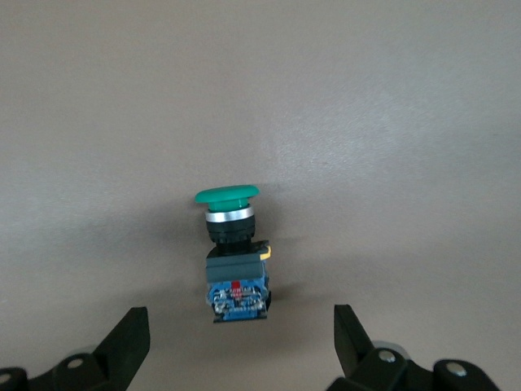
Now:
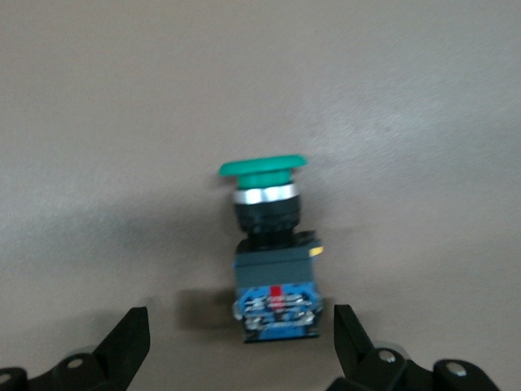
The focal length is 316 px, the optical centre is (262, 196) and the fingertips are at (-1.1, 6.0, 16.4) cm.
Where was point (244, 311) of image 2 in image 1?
[213, 300]
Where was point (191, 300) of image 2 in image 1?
[175, 292]
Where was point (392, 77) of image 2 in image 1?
[328, 124]
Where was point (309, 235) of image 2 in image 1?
[262, 244]
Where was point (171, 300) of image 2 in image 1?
[161, 292]
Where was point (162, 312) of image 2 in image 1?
[154, 301]
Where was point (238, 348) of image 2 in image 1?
[209, 325]
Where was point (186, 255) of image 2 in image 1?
[173, 258]
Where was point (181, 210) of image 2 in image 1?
[170, 224]
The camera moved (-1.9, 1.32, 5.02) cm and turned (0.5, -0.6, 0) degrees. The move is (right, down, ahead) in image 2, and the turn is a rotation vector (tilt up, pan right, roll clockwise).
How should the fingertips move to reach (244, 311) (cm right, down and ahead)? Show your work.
Match in image 1: (213, 300)
Lens distortion: small
Corrected for the turn = (213, 300) rotated by (-0.5, 0.6, 0) degrees = (216, 303)
Parallax in x = 216 - 244 = -28 px
Pixels from centre = 216 - 262 = -46 px
Depth = (focal length · move right - pixels from centre · move ahead) / parallax = (316 · (-1.9) - (-46) · 5.02) / (-28) = (-600.4 - (-230.92)) / (-28) = -369.48 / (-28) = 13.2 cm
Right of the camera = (x - centre x) · depth / focal length = (244 - 262) · 13.2 / 316 = -0.8 cm
Down from the camera = (y - centre y) · depth / focal length = (311 - 196) · 13.2 / 316 = 4.8 cm
Offset = (right, down, depth) - fingertips = (-0.8, 4.8, 13.2) - (-1.1, 6.0, 16.4) = (0.3, -1.2, -3.2) cm
Would the fingertips close on that exact spot? maybe
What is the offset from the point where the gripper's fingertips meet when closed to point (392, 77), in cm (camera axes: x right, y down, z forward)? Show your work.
Match in image 1: (328, 124)
Lens distortion: small
Corrected for the turn = (328, 124) rotated by (-0.5, 0.6, 0) degrees = (331, 127)
Parallax in x = 331 - 392 = -61 px
Pixels from centre = 331 - 262 = 69 px
Depth = (focal length · move right - pixels from centre · move ahead) / parallax = (316 · (-1.9) - 69 · 5.02) / (-61) = (-600.4 - 346.38) / (-61) = -946.78 / (-61) = 15.5 cm
Right of the camera = (x - centre x) · depth / focal length = (392 - 262) · 15.5 / 316 = 6.4 cm
Down from the camera = (y - centre y) · depth / focal length = (77 - 196) · 15.5 / 316 = -5.8 cm
Offset = (right, down, depth) - fingertips = (6.4, -5.8, 15.5) - (-1.1, 6.0, 16.4) = (7.5, -11.8, -0.9) cm
Would the fingertips close on that exact spot? no
